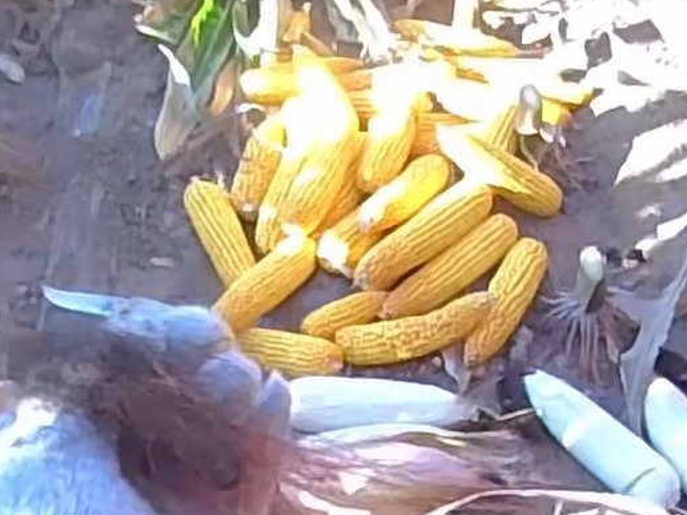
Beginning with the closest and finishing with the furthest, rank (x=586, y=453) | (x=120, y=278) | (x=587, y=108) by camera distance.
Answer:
1. (x=586, y=453)
2. (x=120, y=278)
3. (x=587, y=108)

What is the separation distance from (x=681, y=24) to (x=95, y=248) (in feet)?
2.747

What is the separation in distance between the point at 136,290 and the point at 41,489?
907mm

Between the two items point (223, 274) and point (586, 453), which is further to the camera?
point (223, 274)

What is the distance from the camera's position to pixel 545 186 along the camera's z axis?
1.137m

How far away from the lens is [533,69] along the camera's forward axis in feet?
4.408

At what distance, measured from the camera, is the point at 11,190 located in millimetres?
1284

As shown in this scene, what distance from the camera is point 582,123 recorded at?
129.5cm

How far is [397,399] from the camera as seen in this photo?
0.938 meters

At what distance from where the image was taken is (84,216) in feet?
4.070

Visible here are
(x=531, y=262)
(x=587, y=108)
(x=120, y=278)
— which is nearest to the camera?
(x=531, y=262)

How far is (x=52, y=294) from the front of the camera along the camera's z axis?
1.146 m

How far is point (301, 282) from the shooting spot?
110.4cm

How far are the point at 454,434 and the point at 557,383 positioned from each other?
12.6 cm

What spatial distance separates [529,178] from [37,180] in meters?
0.635

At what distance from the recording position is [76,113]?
138.8 centimetres

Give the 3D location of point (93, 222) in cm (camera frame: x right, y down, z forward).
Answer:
(-30.7, -4.2, 123.3)

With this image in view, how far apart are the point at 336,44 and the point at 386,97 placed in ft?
0.622

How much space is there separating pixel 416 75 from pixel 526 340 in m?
0.485

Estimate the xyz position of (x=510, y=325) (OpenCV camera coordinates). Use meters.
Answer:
(0.188, 0.076, 1.010)

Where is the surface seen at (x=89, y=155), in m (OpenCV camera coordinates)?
(-0.327, -0.134, 1.302)

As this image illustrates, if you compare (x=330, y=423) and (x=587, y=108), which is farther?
(x=587, y=108)

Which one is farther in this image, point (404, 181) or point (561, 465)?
point (404, 181)
